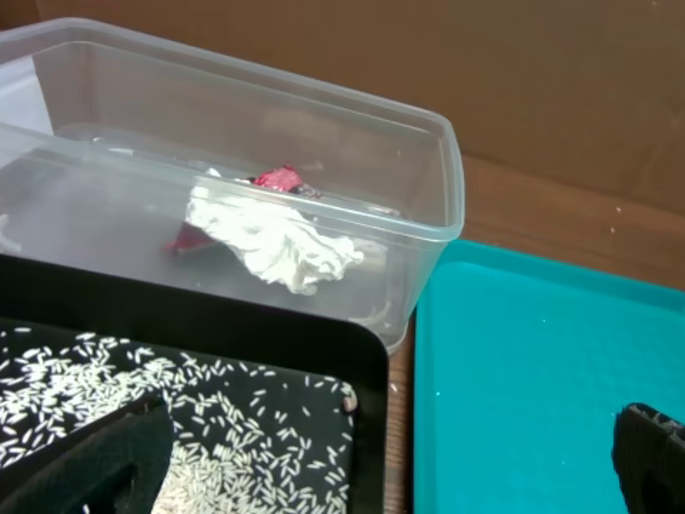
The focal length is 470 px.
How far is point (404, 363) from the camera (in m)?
0.311
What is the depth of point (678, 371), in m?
0.372
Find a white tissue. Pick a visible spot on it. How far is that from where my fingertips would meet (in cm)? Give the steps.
Where the fingertips would meet: pixel (390, 422), depth ≈ 9.5 cm
White tissue: pixel (294, 257), depth ≈ 27.1 cm
Ahead = object depth − fingertip depth = 27.1 − 9.5 = 17.6 cm
Right of the fingertips ≈ -5.8 cm
Down from the fingertips ≈ -3.4 cm
Distance = √(ahead² + right² + down²) = √(17.6² + (-5.8)² + (-3.4)²) = 18.8 cm
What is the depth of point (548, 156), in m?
0.605
